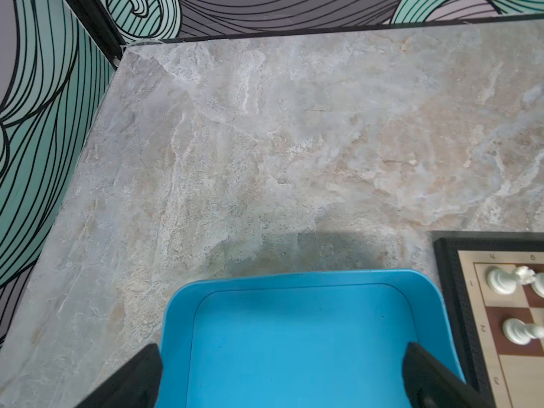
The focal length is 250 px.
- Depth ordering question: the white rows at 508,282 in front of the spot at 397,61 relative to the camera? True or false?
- True.
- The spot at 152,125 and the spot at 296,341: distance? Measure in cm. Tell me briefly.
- approx 29.0 cm
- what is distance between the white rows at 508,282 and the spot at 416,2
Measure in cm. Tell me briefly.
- About 38.2 cm, straight-line.
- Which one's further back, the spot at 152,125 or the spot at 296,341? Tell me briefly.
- That would be the spot at 152,125.
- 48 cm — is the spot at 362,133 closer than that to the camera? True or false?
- True.
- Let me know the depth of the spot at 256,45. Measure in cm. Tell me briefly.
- Depth: 37.2 cm.
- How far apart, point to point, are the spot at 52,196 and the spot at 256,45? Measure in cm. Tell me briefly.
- Roughly 33.8 cm in a straight line.
